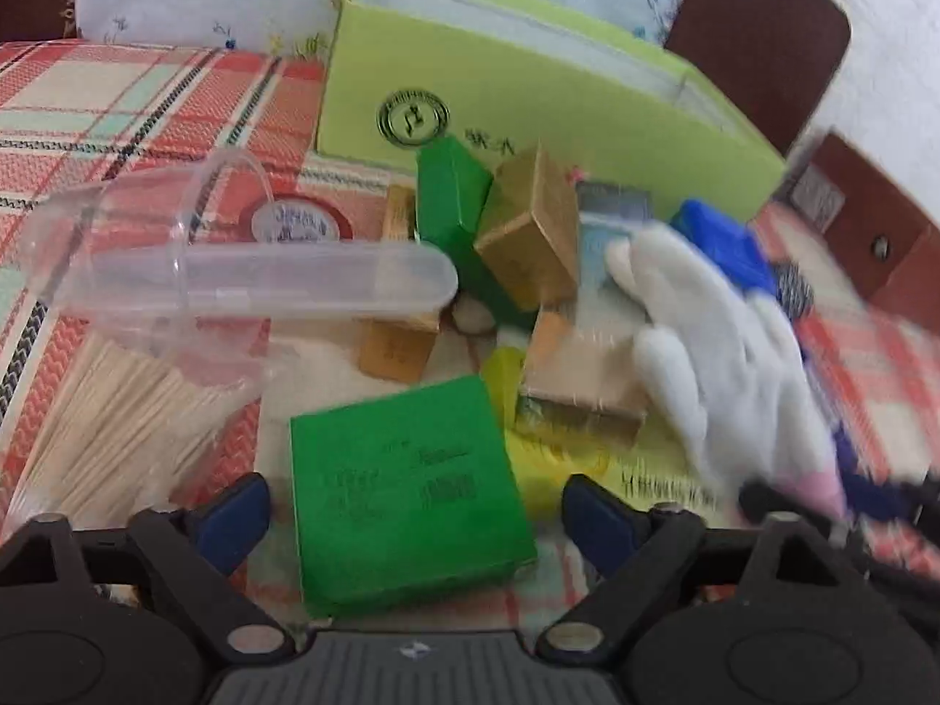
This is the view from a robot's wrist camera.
The flat green box located at (407,477) less wide than 2.5 centimeters? (Y/N) Answer: N.
Depth-wise, the lime-green box located at (531,106) or the flat green box located at (407,477): which comes first? Answer: flat green box
Kindly provide the distance between the lime-green box located at (531,106) and the flat green box located at (407,477). [centimeters] Round it. Number only. Answer: 20
